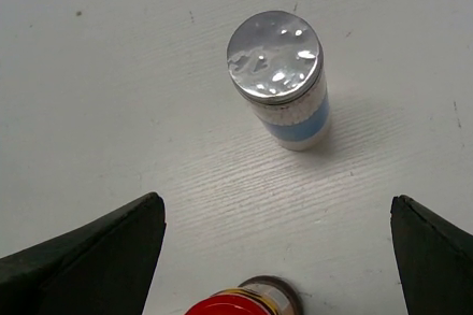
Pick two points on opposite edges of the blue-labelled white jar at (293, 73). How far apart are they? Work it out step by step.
True size ~ 5.2 cm
Opposite edges: (249, 103), (322, 54)
Apparent size = sqrt((322 - 249)**2 + (103 - 54)**2) = 88 px
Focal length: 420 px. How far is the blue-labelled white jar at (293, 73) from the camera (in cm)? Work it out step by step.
Depth = focal length * true size / apparent size = 420 * 5.2 / 88 = 24.8 cm
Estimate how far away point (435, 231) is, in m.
0.105
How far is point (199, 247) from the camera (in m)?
0.385
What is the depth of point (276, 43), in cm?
25.0
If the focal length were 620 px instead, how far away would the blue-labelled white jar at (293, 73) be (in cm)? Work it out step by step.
Depth = focal length * true size / apparent size = 620 * 5.2 / 88 = 36.6 cm
